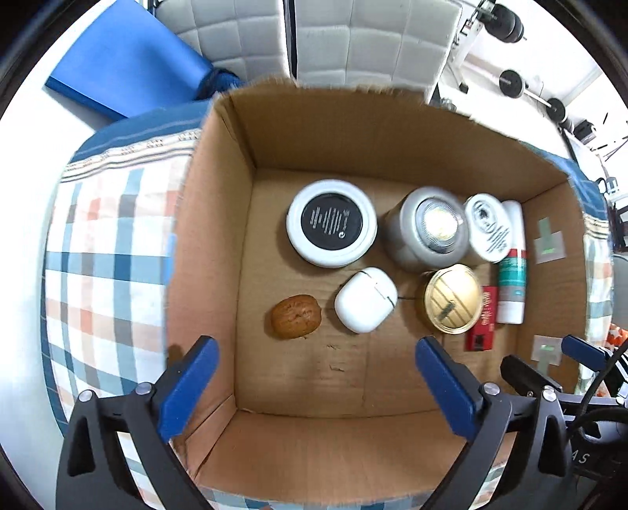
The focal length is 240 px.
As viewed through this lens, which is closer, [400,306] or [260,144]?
[260,144]

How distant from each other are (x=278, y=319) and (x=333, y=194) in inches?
4.16

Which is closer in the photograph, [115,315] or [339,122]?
[339,122]

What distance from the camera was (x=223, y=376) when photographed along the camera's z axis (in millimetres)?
163

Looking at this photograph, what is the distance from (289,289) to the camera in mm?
203

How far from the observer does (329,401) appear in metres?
0.191

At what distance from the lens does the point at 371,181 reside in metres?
0.218

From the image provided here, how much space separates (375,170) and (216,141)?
142mm

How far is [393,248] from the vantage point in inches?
7.46

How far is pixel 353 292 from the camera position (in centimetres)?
18.5

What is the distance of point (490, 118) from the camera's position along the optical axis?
41.95 inches

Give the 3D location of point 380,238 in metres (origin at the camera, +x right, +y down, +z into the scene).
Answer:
(0.059, -0.025, 0.211)

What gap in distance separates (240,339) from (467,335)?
219 mm

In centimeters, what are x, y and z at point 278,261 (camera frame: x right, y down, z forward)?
(-3.2, -0.4, 20.6)

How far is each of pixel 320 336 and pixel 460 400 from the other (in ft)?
0.472

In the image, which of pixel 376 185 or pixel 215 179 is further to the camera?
pixel 376 185

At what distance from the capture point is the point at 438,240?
0.163 metres

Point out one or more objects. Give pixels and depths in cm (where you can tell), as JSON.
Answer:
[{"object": "silver tin", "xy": [429, 230], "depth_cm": 16.4}, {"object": "gold tin", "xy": [451, 297], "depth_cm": 18.2}, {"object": "cardboard box", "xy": [212, 243], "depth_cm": 14.3}, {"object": "walnut", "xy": [294, 316], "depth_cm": 17.3}, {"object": "red box", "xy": [484, 324], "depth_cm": 19.3}, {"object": "plaid cloth", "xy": [102, 243]}]
